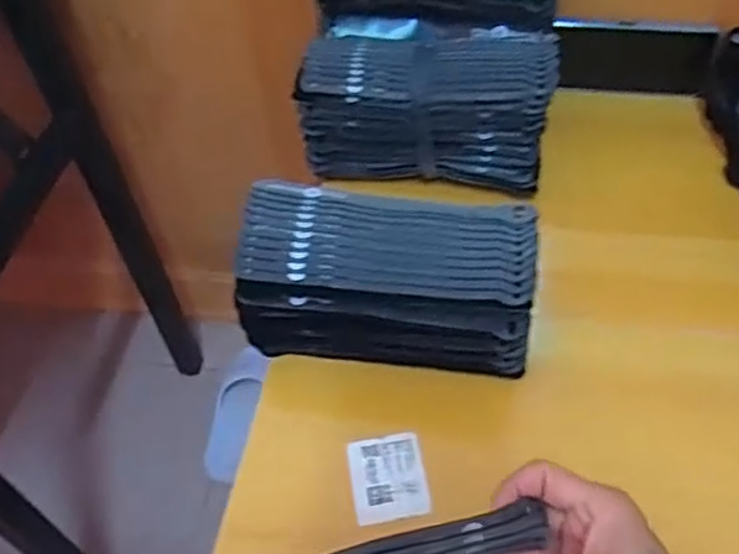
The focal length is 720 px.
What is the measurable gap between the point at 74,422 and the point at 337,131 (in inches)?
28.82

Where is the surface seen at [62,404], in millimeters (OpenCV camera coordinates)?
(-468, 195, 1110)

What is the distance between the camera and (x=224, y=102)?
861mm

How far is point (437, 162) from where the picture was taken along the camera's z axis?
61.3 centimetres

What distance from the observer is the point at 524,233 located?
0.476 meters

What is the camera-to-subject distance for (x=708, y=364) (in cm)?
52.9

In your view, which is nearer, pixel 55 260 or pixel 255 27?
pixel 255 27

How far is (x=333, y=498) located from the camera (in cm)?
49.9

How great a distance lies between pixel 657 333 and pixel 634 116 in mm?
220

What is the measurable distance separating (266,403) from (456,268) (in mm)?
178

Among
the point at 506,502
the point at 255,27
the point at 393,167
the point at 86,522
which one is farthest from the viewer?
the point at 86,522

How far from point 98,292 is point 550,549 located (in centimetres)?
97.1

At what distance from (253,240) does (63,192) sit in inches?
28.64

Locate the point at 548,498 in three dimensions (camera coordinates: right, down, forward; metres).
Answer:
(0.089, 0.110, 0.351)

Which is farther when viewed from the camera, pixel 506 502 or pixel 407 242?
pixel 407 242

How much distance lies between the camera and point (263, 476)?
1.620 feet

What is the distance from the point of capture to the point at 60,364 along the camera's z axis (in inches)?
44.31

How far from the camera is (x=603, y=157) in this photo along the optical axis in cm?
67.9

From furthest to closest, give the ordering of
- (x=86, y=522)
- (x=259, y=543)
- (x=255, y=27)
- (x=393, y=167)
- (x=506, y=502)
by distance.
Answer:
(x=86, y=522), (x=255, y=27), (x=393, y=167), (x=259, y=543), (x=506, y=502)

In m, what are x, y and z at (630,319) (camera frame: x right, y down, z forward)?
(0.207, 0.034, 0.561)

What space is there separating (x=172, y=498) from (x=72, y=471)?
0.151 m

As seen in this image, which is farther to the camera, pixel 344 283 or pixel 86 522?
pixel 86 522

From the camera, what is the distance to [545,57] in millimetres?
544
